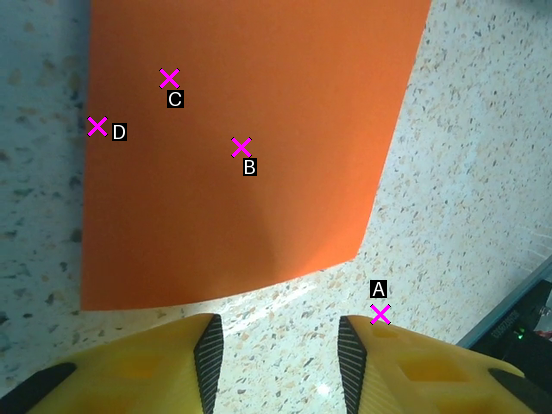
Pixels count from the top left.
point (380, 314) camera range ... 17.0 cm.
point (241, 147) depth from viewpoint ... 8.8 cm.
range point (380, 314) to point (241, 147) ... 12.5 cm.
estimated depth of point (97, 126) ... 6.7 cm.
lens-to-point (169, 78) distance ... 7.1 cm.
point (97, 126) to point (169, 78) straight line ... 1.8 cm.
